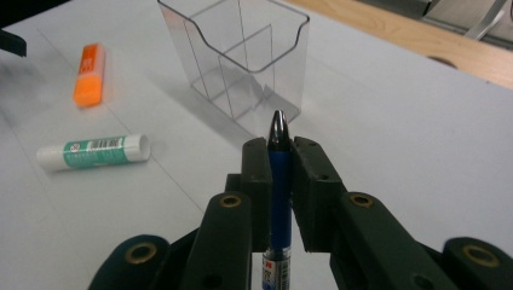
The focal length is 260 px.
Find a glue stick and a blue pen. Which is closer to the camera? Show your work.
Glue stick: pixel (114, 150), depth ~ 23.7 cm
Blue pen: pixel (276, 255), depth ~ 11.0 cm
Comparison: 11.0 < 23.7
Closer to the camera: blue pen
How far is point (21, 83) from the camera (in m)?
0.342
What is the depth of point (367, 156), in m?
0.237
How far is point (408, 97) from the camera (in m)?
0.272
